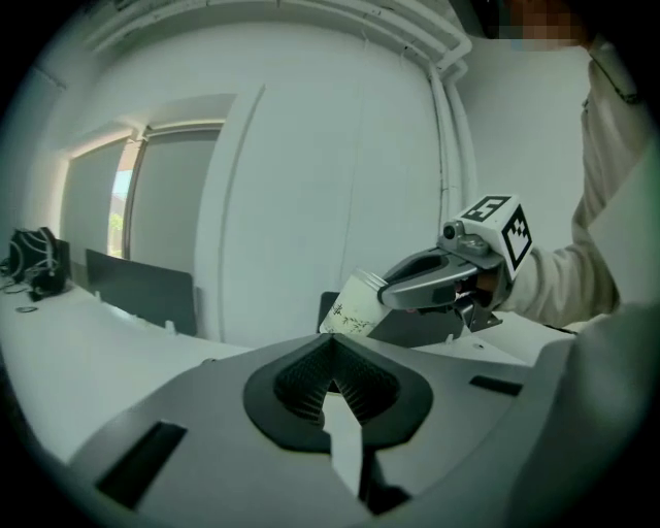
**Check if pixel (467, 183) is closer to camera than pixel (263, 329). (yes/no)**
No.

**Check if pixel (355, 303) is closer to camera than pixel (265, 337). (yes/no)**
Yes.

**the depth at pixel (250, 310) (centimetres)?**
Roughly 55.3 cm.

